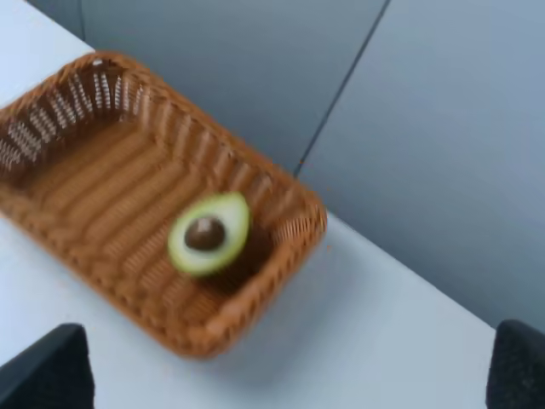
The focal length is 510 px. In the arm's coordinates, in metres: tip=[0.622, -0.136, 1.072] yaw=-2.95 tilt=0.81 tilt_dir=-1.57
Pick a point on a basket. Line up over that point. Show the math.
Basket: at (106, 152)
Spot straight below the gripper: (198, 405)
Error right in the image ≈ -0.102 m
Error up in the image ≈ 0.240 m
Image right, in the arm's axes = (cos(yaw), sin(yaw)) = (cos(-2.95), sin(-2.95)) = (-0.982, -0.190)
Image up, in the arm's axes = (-sin(yaw), cos(yaw)) = (0.190, -0.982)
Move = error right · image right + error up · image up = -0.102 · (-0.982, -0.190) + 0.240 · (0.190, -0.982) = (0.146, -0.216) m
New position = tip + move = (0.622, -0.136) + (0.146, -0.216) = (0.768, -0.352) m
Length of the move = √(0.146² + (-0.216)²) = 0.261 m
Lined up to begin with (within 0.02 m)? 0.261 ≥ 0.02, so no
